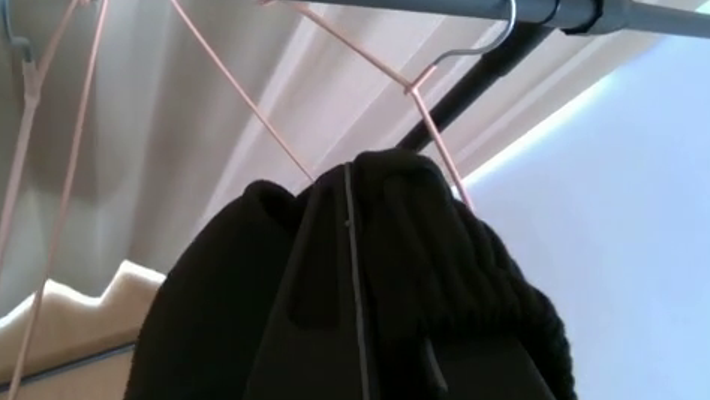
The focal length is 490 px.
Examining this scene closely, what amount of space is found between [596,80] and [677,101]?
18.6 centimetres

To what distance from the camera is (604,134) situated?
130.8 cm

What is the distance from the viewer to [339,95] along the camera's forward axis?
0.86 metres

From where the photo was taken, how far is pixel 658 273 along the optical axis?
1.27 m

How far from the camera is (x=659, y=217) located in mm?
1245

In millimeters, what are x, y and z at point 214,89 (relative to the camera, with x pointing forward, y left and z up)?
(706, 205, 162)

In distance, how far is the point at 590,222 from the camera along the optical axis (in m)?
1.38

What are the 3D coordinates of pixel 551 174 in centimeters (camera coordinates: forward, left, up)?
(144.6, -56.7, 7.4)

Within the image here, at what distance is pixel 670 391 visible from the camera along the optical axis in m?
1.30

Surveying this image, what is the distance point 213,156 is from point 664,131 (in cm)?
105.0

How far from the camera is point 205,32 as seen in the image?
2.033ft

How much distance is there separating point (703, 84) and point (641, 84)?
12.5 cm

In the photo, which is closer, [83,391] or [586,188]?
[83,391]

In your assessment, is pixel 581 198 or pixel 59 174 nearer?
pixel 59 174

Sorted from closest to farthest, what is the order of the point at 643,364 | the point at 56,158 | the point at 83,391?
the point at 56,158 < the point at 83,391 < the point at 643,364

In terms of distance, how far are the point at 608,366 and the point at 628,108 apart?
71.9 centimetres

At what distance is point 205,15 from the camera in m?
0.60

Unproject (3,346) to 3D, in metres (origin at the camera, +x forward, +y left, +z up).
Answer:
(1.043, 0.780, -0.326)

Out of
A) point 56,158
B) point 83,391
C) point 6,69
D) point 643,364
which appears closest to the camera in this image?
point 6,69

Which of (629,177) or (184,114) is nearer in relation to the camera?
(184,114)

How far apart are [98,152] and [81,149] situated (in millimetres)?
25

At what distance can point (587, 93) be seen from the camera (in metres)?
1.33

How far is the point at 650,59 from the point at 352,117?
76.7cm
